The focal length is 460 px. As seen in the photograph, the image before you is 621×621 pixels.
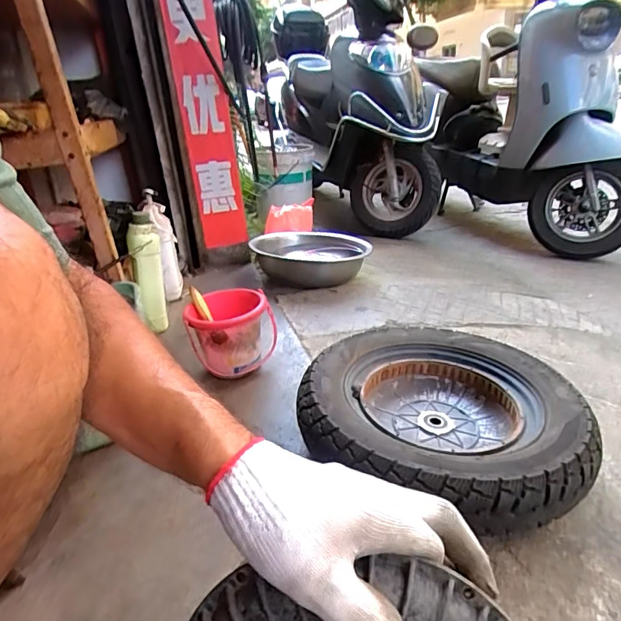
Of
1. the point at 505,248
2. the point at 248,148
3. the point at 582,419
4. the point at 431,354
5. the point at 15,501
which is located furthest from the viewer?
the point at 505,248

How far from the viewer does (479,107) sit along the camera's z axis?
7.832ft

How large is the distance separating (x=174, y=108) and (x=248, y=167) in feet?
2.506

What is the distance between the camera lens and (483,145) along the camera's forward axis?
2.499 metres

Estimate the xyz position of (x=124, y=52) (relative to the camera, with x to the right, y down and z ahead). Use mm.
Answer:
(-564, -783, 1385)

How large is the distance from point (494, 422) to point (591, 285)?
4.503 ft

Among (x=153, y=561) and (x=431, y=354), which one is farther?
(x=431, y=354)

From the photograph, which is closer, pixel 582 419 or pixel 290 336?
pixel 582 419

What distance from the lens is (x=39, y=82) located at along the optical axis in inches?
31.62

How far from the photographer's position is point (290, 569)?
230 mm

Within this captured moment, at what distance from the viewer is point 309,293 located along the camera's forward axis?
1.292 m

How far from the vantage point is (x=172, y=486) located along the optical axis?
669 millimetres

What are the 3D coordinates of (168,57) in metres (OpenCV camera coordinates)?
(-0.401, -0.714, 1.286)

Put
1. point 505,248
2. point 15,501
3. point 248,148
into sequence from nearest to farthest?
point 15,501 → point 248,148 → point 505,248

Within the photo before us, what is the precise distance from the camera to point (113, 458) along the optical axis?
713 millimetres

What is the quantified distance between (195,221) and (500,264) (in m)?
1.337

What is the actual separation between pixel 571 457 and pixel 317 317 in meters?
0.704

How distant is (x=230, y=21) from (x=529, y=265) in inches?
59.68

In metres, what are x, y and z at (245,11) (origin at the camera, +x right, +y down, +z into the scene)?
(-0.217, -1.003, 1.528)

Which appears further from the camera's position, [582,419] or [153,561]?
[582,419]

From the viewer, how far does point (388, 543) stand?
250 mm

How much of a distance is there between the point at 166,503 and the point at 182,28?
122.1 centimetres

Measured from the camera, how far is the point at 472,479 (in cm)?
48.7
